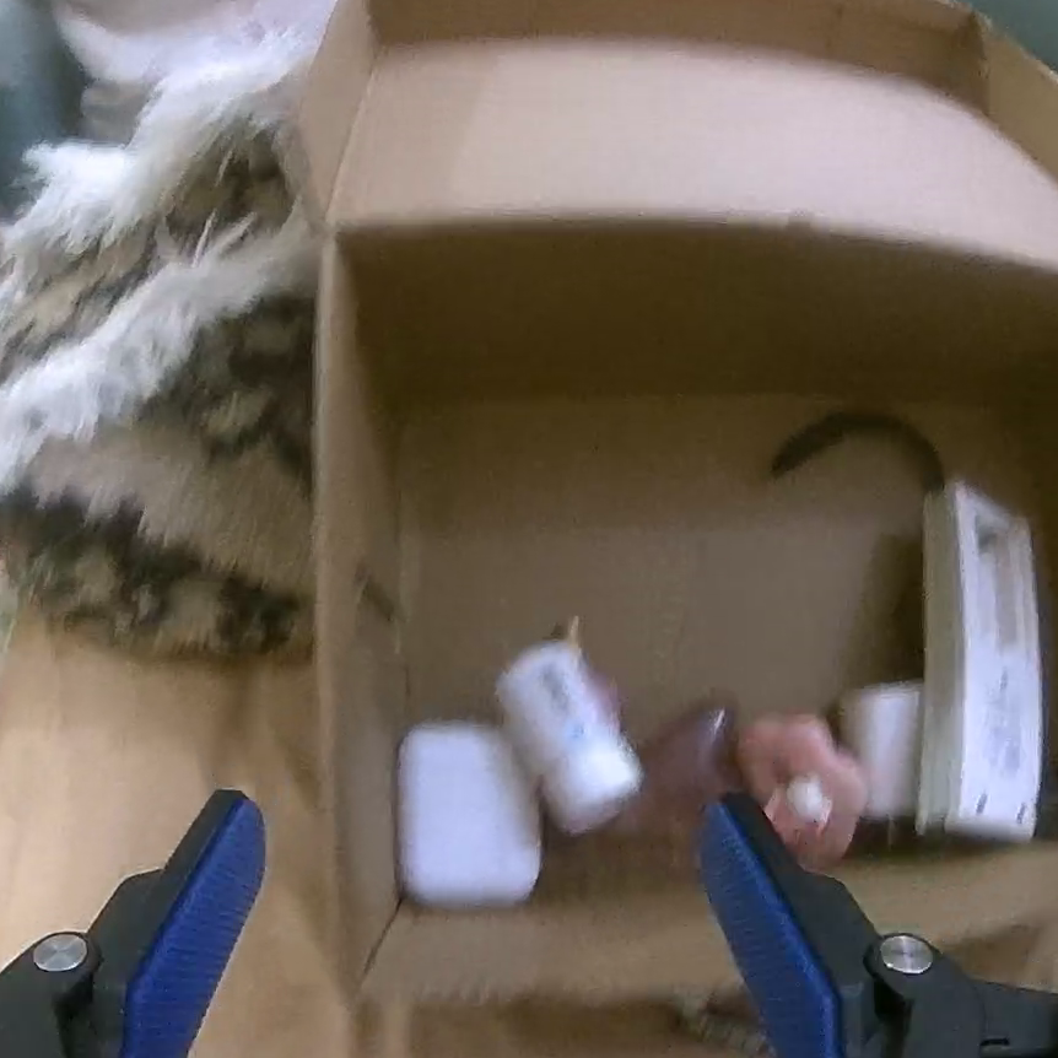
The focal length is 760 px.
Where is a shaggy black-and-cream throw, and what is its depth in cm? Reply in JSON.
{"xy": [149, 379], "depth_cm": 22.8}
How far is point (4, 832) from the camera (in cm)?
24.8
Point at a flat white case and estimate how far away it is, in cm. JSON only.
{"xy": [468, 834], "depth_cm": 21.3}
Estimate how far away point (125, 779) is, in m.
0.254
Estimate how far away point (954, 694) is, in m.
0.204
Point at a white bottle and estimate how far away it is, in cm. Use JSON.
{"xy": [572, 735], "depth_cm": 20.2}
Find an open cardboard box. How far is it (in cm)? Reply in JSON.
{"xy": [738, 171], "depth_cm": 18.5}
